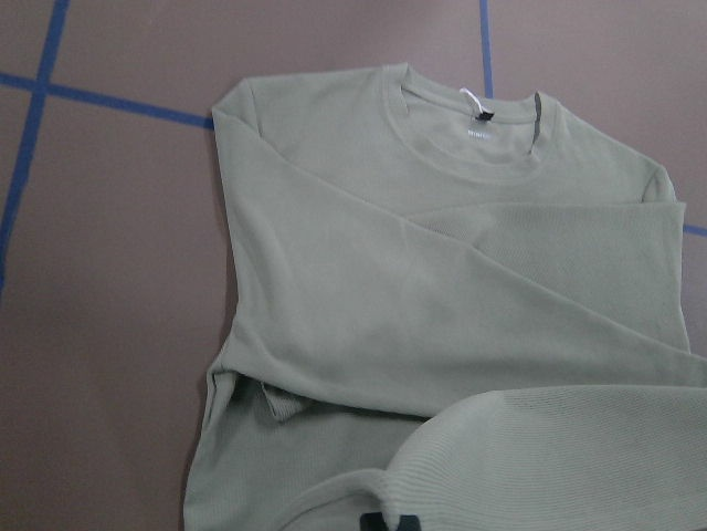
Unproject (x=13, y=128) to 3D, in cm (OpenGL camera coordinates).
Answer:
(-24.6, 10.1, -37.0)

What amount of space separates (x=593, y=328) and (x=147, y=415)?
0.411 metres

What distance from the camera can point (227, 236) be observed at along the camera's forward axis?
0.404 m

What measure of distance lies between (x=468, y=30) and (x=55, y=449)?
54.2cm

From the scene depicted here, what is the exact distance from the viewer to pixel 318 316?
412mm

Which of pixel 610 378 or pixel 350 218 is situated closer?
pixel 350 218

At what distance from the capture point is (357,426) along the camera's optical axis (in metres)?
0.400

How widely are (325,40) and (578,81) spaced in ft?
1.024

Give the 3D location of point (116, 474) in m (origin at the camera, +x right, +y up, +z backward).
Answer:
(-0.156, -0.135, -0.337)

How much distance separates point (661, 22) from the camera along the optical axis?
69.5cm

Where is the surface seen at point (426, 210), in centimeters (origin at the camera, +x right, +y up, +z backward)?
(6.7, 5.3, -47.1)

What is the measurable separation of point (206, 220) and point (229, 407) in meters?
0.143

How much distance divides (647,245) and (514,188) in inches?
6.85

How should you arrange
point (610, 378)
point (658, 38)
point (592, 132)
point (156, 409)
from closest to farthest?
point (156, 409) → point (610, 378) → point (592, 132) → point (658, 38)

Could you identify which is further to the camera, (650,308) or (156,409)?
(650,308)

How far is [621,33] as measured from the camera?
656 millimetres

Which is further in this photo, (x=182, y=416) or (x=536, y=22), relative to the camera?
(x=536, y=22)

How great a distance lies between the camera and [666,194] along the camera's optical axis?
0.597 meters

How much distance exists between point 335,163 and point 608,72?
1.315ft

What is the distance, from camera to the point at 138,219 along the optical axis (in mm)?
384

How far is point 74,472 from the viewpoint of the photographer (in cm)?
32.9

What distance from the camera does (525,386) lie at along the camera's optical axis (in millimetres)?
463

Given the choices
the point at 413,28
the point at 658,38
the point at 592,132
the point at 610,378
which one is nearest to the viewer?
the point at 610,378
